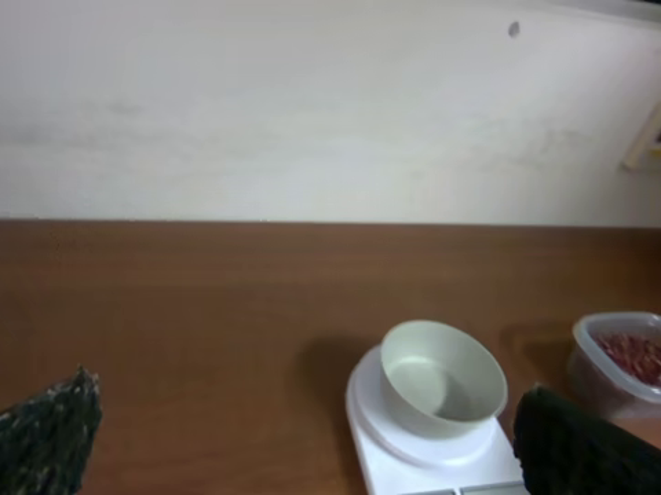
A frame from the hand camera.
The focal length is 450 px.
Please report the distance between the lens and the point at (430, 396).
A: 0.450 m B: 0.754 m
A
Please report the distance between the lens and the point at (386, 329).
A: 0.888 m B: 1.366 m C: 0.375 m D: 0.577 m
D
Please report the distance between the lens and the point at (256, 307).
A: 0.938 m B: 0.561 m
B
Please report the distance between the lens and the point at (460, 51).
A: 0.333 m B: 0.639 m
B
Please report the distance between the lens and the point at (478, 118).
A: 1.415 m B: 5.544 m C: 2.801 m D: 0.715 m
D
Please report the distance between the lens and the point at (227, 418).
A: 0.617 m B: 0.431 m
B
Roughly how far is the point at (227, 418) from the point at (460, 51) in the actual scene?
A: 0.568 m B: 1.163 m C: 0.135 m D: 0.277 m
A
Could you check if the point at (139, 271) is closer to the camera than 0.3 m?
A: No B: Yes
A
